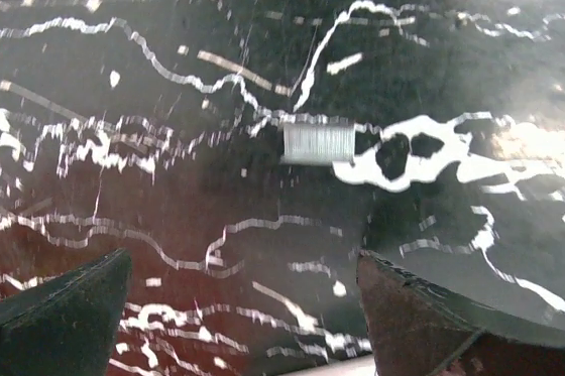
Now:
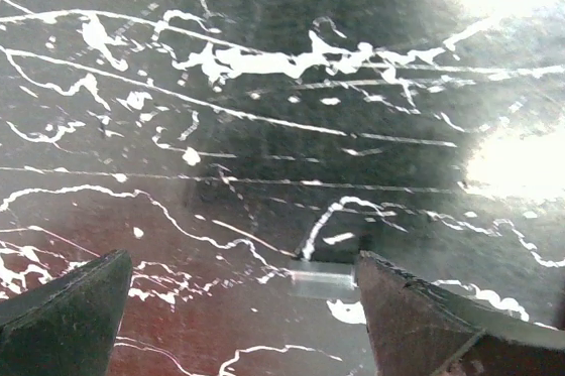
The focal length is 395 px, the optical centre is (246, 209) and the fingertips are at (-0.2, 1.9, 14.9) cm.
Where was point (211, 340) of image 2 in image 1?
[195, 216]
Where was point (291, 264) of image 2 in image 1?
[286, 105]
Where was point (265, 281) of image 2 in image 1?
[256, 133]
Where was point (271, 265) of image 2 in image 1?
[264, 108]
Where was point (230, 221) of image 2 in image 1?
[217, 51]
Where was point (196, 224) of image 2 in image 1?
[179, 59]
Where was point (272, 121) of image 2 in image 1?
out of view
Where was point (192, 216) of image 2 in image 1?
[175, 49]
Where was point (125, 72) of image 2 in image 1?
out of view
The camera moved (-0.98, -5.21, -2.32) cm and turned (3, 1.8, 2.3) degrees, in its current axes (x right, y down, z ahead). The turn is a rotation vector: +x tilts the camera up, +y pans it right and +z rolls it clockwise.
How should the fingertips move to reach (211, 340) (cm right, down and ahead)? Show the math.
Same point in image 1: (195, 216)
Lens distortion: small
Without the rotation = (195, 216) rotated by (-3, -1.8, -2.3) degrees = (183, 239)
Disparity in y = 239 - 340 = -101 px
Pixels from centre = 239 - 209 = 30 px
Depth = (focal length * move down - pixels from centre * move ahead) / disparity = (395 * (-5.21) - 30 * (-2.32)) / (-101) = (-2057.95 - (-69.6)) / (-101) = -1988.35 / (-101) = 19.7 cm
Right of the camera = (x - centre x) * depth / focal length = (211 - 246) * 19.7 / 395 = -1.7 cm
Down from the camera = (y - centre y) * depth / focal length = (340 - 209) * 19.7 / 395 = 6.5 cm
From the fingertips = (right, down, depth) - fingertips = (-1.7, 6.5, 19.7) - (-0.2, 1.9, 14.9) = (-1.5, 4.6, 4.8) cm
If I closed now, would that point be between the fingertips? no
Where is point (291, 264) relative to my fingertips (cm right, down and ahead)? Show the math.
Same point in image 1: (286, 105)
Lens distortion: small
Without the rotation = (286, 105) rotated by (-3, -1.8, -2.3) degrees = (269, 126)
Disparity in y = 126 - 264 = -138 px
Pixels from centre = 126 - 209 = -83 px
Depth = (focal length * move down - pixels from centre * move ahead) / disparity = (395 * (-5.21) - (-83) * (-2.32)) / (-138) = (-2057.95 - 192.56) / (-138) = -2250.51 / (-138) = 16.3 cm
Right of the camera = (x - centre x) * depth / focal length = (291 - 246) * 16.3 / 395 = 1.9 cm
Down from the camera = (y - centre y) * depth / focal length = (264 - 209) * 16.3 / 395 = 2.3 cm
From the fingertips = (right, down, depth) - fingertips = (1.9, 2.3, 16.3) - (-0.2, 1.9, 14.9) = (2.1, 0.4, 1.4) cm
If I closed now, would that point be between the fingertips? maybe
